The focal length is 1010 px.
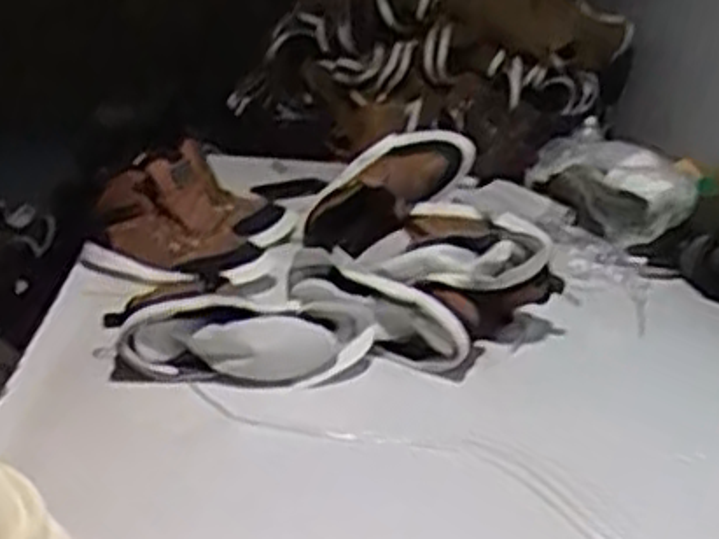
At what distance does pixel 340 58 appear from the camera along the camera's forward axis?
2.764 meters

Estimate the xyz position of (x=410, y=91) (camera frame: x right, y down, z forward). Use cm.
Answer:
(12.8, -44.7, 254.3)

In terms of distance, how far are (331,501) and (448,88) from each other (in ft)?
5.403

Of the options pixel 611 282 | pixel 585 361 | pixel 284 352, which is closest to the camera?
pixel 284 352

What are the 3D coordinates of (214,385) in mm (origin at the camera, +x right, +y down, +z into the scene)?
(-168, 135, 1180)

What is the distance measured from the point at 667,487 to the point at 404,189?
675 mm

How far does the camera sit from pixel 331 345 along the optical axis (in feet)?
4.103

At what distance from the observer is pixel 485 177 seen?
7.299ft

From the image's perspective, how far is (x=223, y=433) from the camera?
3.836 feet

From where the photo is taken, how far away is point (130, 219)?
1518 mm

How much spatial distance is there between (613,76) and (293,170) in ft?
3.462

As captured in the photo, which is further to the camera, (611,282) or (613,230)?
(613,230)

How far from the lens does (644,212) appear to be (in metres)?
1.797

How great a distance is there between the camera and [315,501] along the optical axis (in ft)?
3.594

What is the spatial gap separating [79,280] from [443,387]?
56.2cm

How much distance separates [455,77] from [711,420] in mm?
1375

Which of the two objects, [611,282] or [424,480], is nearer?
[424,480]

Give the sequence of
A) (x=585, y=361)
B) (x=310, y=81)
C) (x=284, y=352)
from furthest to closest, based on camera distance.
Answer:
(x=310, y=81), (x=585, y=361), (x=284, y=352)

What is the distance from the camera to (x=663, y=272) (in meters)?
1.739

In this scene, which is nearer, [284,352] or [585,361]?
[284,352]

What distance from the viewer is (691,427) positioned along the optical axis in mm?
1323

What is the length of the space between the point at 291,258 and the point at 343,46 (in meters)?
1.404

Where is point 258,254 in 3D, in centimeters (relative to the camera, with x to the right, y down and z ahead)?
(-14.9, -2.2, 149.3)
